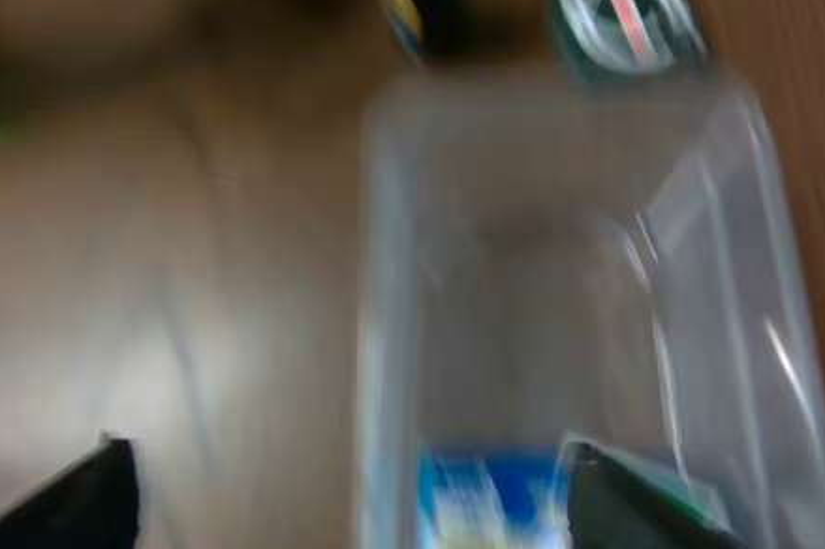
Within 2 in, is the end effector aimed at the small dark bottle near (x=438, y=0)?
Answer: no
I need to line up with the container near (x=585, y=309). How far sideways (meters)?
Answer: 0.108 right
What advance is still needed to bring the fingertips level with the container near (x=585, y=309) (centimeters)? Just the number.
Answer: 18.1
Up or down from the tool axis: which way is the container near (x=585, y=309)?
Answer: down
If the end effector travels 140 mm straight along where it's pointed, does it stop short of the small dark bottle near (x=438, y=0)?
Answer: yes
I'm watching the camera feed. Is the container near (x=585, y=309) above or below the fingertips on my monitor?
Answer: above
